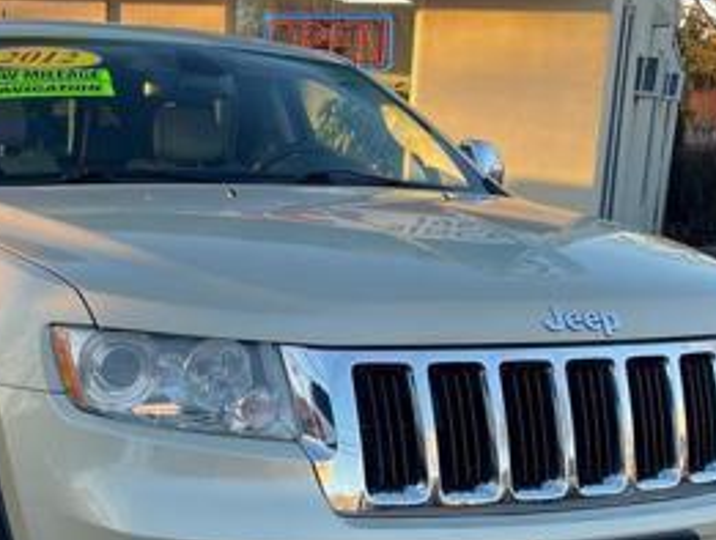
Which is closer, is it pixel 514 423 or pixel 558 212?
pixel 514 423

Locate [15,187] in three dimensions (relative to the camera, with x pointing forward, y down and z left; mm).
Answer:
(3385, -221, 914)

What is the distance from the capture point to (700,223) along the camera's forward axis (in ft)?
63.2

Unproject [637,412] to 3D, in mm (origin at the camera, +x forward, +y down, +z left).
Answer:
(2661, 289, -558)

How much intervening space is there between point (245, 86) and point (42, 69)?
0.68 meters

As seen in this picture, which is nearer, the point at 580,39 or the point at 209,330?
the point at 209,330

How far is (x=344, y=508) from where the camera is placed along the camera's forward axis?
2.33 m

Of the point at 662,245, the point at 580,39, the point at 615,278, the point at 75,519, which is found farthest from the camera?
the point at 580,39

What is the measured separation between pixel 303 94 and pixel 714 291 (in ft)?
5.94

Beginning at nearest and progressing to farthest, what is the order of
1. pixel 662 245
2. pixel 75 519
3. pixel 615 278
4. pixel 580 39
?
pixel 75 519 → pixel 615 278 → pixel 662 245 → pixel 580 39

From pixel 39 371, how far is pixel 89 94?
5.20ft

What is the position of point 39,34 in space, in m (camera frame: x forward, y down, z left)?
(4.12, -0.76, 1.02)

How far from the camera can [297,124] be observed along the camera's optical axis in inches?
164

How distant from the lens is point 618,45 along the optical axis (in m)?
10.6

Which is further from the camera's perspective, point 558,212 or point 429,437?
point 558,212

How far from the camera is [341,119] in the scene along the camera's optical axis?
430 cm

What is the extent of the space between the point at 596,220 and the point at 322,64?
4.45 feet

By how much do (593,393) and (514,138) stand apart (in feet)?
24.1

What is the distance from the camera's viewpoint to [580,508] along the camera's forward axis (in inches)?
99.3

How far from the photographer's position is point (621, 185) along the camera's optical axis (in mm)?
12578

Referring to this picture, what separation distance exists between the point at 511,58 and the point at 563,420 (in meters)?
7.46

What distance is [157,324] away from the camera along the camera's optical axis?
2.39 meters

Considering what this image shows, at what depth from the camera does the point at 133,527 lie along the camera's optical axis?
2235 millimetres
